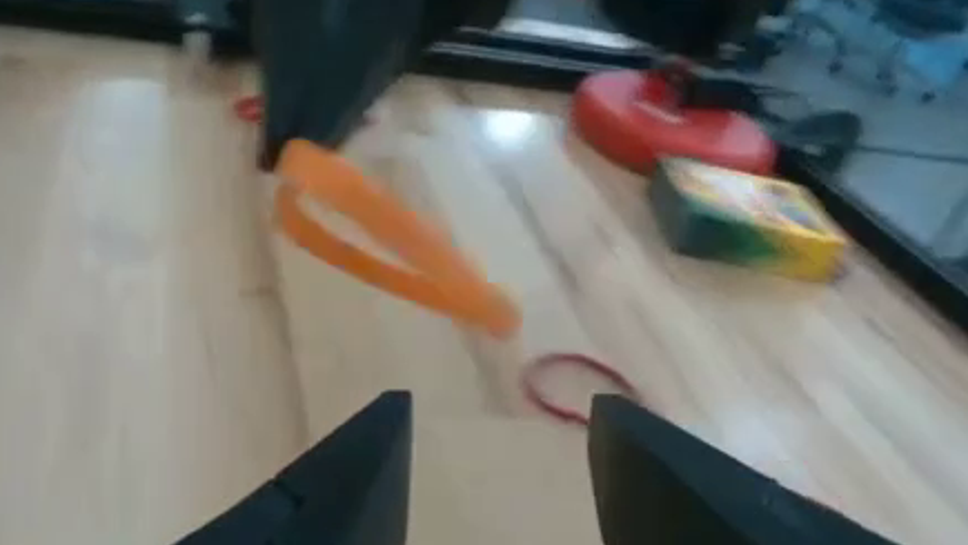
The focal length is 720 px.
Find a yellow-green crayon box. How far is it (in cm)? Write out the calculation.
Location: (735, 216)
Endpoints: (651, 198), (844, 243)
Size in pixels = √((844 - 651)² + (243 - 198)²) = 198 px
Real size ≈ 11.0 cm
Distance = focal length · real size / size in pixels = 720 · 11.0 / 198 = 40.0 cm
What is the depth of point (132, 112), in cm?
38.9
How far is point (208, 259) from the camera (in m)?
0.306
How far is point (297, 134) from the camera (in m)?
0.109
